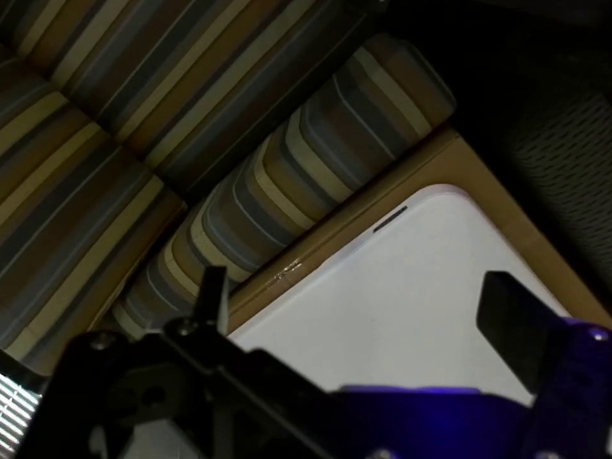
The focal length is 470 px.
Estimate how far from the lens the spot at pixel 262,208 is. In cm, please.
The depth is 70.1 centimeters.
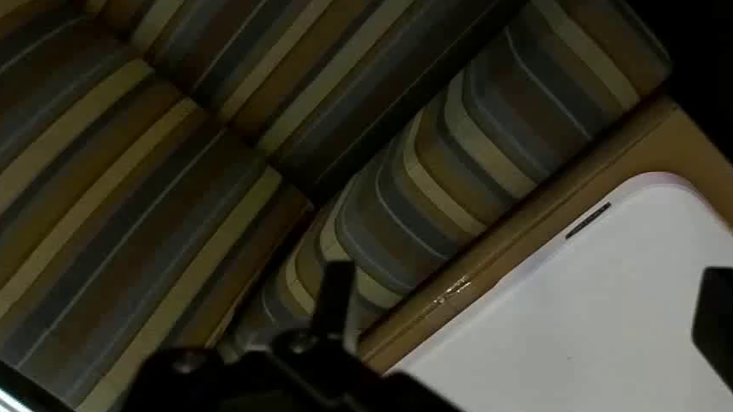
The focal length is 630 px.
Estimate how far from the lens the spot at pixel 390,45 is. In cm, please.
The depth is 82.0 centimeters.
